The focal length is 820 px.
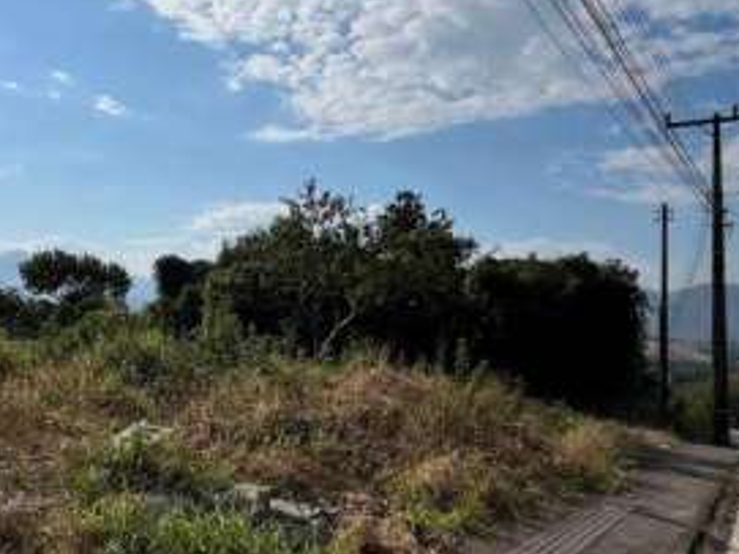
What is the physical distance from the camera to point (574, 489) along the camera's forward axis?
8473 mm

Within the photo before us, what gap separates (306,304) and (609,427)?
26.7ft

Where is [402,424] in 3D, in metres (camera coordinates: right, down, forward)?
(0.27, 1.46, 8.12)

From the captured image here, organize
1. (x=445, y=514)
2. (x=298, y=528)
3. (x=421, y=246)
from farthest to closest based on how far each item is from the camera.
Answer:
(x=421, y=246), (x=445, y=514), (x=298, y=528)

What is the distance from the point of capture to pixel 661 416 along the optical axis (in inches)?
1075

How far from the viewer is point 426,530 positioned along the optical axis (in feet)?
18.4

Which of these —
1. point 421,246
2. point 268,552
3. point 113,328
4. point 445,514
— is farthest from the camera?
point 421,246

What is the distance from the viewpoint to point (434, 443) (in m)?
7.89

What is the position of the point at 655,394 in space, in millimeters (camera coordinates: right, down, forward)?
(9919, 4208, 30431)

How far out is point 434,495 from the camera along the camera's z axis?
6395 mm

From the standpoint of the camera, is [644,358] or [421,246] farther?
[644,358]

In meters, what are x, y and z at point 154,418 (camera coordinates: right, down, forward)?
(-1.99, 1.31, 7.31)

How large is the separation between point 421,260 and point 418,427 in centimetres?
1071

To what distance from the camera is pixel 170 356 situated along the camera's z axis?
31.1 feet

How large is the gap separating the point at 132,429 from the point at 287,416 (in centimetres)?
180

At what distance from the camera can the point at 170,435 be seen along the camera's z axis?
617cm

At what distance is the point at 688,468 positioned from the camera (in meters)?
12.2

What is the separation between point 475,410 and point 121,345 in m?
4.19

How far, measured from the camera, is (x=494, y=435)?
8900mm

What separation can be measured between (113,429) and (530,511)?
3613mm

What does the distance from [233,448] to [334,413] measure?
159cm

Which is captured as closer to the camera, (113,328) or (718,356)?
(113,328)

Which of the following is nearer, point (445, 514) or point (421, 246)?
point (445, 514)
